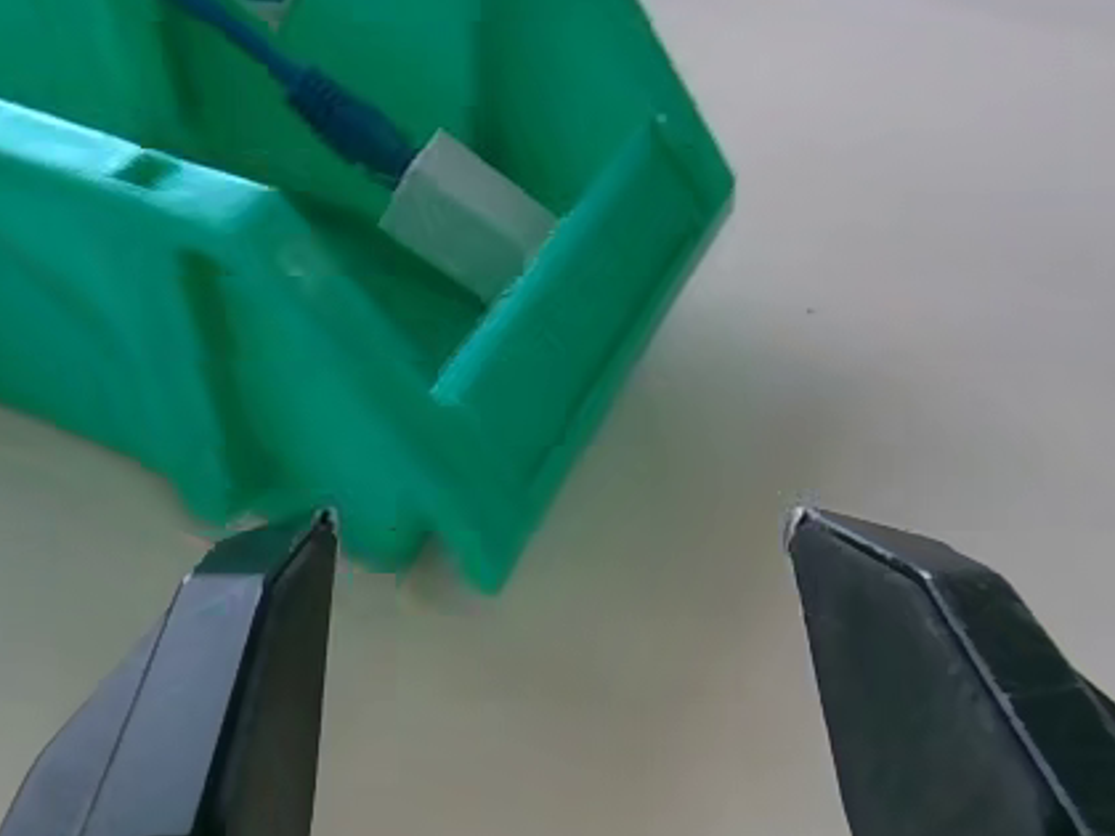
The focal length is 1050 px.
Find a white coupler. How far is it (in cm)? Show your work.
Position in the image: (476, 213)
Edges: (432, 264), (500, 173)
Size in pixels = √((500 − 432)² + (264 − 173)²) = 114 px
True size ≈ 2.4 cm
Depth = focal length × true size / size in pixels = 1050 × 2.4 / 114 = 22.1 cm
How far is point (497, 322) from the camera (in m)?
0.174
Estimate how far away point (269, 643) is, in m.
0.073
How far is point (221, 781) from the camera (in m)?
0.063
